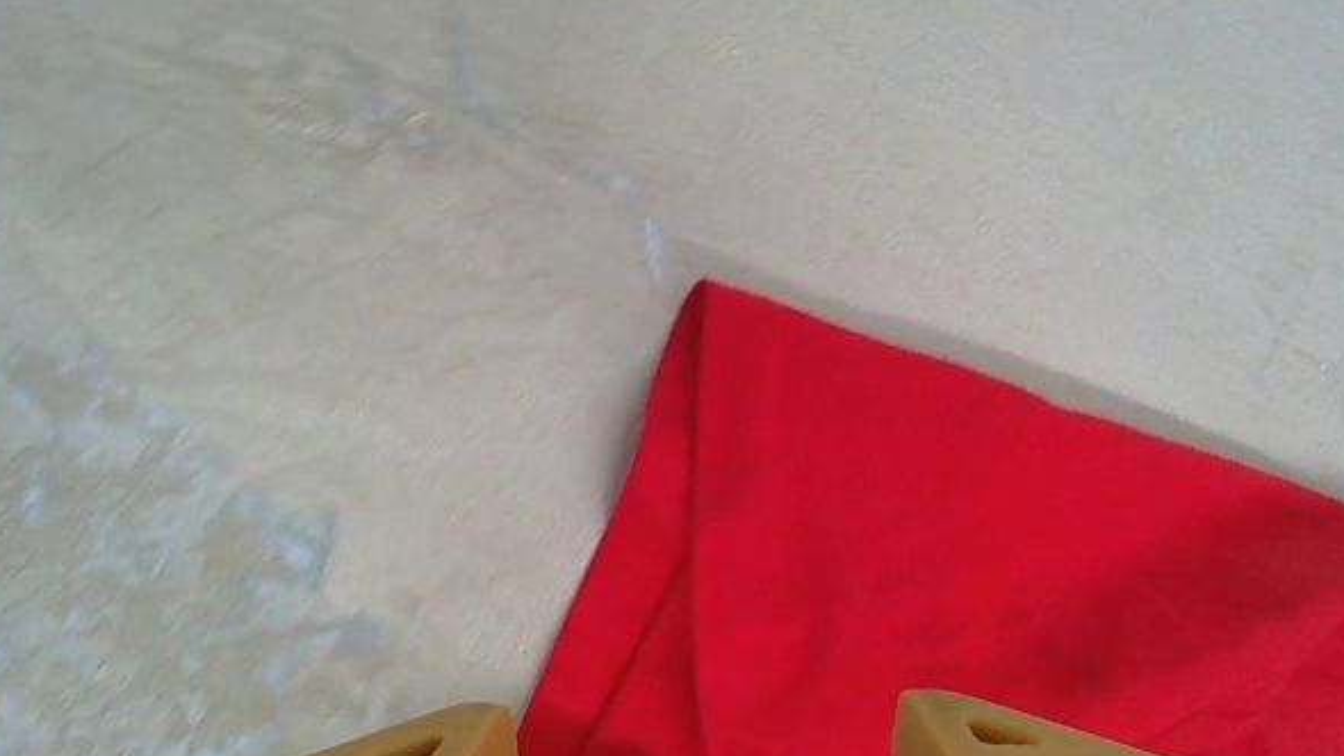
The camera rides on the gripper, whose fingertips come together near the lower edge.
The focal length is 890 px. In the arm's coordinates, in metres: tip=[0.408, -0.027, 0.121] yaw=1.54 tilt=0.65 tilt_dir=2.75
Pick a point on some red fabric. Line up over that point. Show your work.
Red fabric: at (859, 520)
Where the gripper would land: (574, 639)
Error right in the picture: about 0.061 m
Error up in the picture: about 0.026 m
Picture right, in the arm's axes = (cos(yaw), sin(yaw)) = (cos(1.54), sin(1.54)) = (0.031, 1.000)
Picture up, in the arm's axes = (-sin(yaw), cos(yaw)) = (-1.000, 0.031)
Move = error right * picture right + error up * picture up = 0.061 * (0.031, 1.000) + 0.026 * (-1.000, 0.031) = (-0.024, 0.062) m
New position = tip + move = (0.408, -0.027) + (-0.024, 0.062) = (0.384, 0.035) m
Distance to move = sqrt((-0.024)^2 + 0.062^2) = 0.066 m
Lined up before moving (within 0.02 m)? 0.066 >= 0.02, so no
